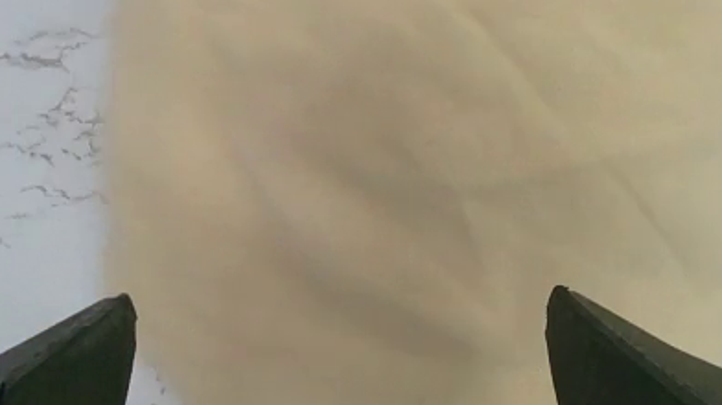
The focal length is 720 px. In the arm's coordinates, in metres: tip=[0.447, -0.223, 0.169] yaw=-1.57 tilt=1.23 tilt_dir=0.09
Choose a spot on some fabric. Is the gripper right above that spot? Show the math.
Fabric: at (455, 30)
Spot straight below the gripper: (435, 388)
Error right in the picture ≈ 0.019 m
Error up in the picture ≈ 0.149 m
Picture right, in the arm's axes = (cos(yaw), sin(yaw)) = (cos(-1.57), sin(-1.57)) = (0.001, -1.000)
Picture up, in the arm's axes = (-sin(yaw), cos(yaw)) = (1.000, 0.001)
Move = error right × picture right + error up × picture up = 0.019 × (0.001, -1.000) + 0.149 × (1.000, 0.001) = (0.149, -0.019) m
Target = tip + move = (0.447, -0.223) + (0.149, -0.019) = (0.596, -0.242) m
Length of the move = √(0.149² + (-0.019)²) = 0.150 m
Lined up (within 0.02 m)? 0.150 ≥ 0.02, so no
